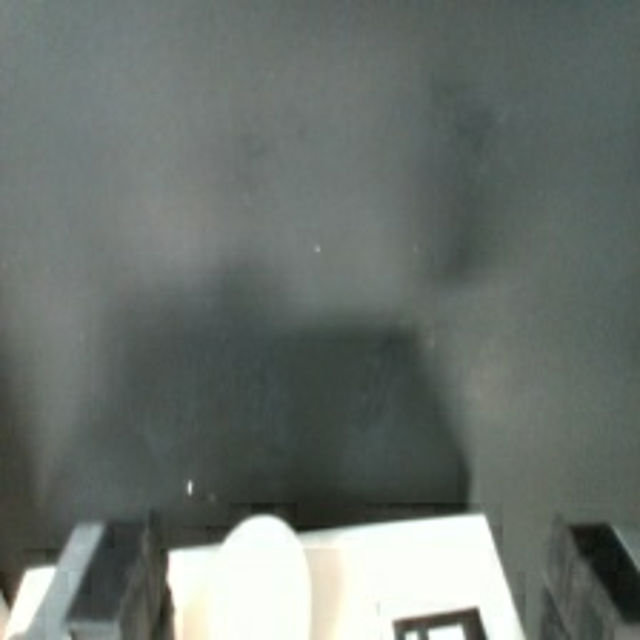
(1) distance from camera to the surface at (x=547, y=312) (cm)? Return JSON.
Solution: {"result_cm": 10.8}
(2) Can you measure the surface at (x=310, y=501) to the surface at (x=147, y=58) (cm)? Return JSON.
Solution: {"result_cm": 6.8}
(3) How far is the surface at (x=147, y=58) from where the picture was taken (cm)? Return JSON.
Solution: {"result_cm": 8.3}
(4) depth check: the surface at (x=167, y=241) beyond the surface at (x=310, y=501)? Return JSON.
Solution: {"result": false}
(5) am i right that the surface at (x=110, y=204) is further from camera than the surface at (x=498, y=438)
Return JSON.
Solution: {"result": false}
